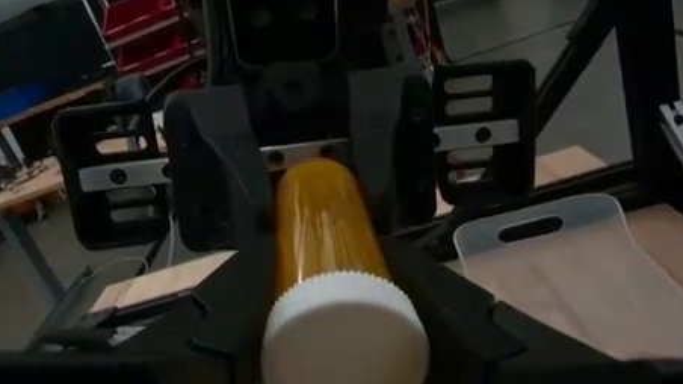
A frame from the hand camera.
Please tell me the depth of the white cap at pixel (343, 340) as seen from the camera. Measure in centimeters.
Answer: It's roughly 7.2 cm from the lens.
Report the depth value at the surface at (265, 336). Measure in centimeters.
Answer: Maybe 7.3 cm.
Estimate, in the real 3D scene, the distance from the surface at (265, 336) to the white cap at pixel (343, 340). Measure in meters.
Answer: It's about 0.012 m.
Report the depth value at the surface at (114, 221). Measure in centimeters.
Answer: Depth: 18.9 cm.
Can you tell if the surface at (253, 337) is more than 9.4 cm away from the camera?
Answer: No.
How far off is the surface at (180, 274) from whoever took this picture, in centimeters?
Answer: Looks like 70.9 cm.
